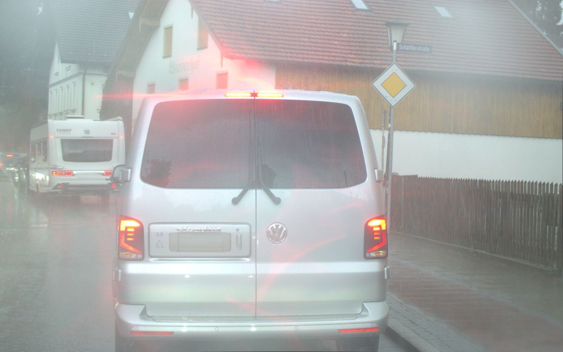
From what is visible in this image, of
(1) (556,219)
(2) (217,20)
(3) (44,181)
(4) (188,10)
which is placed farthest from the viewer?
(4) (188,10)

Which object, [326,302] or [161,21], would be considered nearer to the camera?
[326,302]

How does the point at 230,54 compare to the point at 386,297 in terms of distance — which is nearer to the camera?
the point at 386,297

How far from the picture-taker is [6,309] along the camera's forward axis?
10028mm

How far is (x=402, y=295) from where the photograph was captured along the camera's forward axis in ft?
20.7

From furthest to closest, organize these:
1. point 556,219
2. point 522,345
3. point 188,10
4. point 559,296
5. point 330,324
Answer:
point 188,10
point 556,219
point 559,296
point 522,345
point 330,324

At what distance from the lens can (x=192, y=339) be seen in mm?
6210

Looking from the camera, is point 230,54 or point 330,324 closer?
point 330,324

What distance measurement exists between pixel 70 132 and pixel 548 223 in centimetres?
1996

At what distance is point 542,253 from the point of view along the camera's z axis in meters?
12.2

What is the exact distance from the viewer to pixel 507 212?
13.4 meters

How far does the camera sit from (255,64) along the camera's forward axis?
34.8 meters

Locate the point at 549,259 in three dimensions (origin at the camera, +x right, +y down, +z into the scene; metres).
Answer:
(3.27, 1.05, 12.16)

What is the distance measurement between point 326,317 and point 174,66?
120 feet

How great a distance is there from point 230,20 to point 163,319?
30632 millimetres

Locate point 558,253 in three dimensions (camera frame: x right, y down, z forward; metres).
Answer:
(3.30, 0.95, 11.89)

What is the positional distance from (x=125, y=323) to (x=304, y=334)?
1.12 metres

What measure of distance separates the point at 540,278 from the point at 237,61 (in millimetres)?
25056

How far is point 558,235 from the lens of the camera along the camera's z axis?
11.9 metres

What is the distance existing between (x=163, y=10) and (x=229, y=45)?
9061mm

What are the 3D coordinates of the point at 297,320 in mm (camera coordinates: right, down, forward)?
(112, 920, 6308)

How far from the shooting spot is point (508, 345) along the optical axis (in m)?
7.59

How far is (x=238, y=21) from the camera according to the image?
3612cm
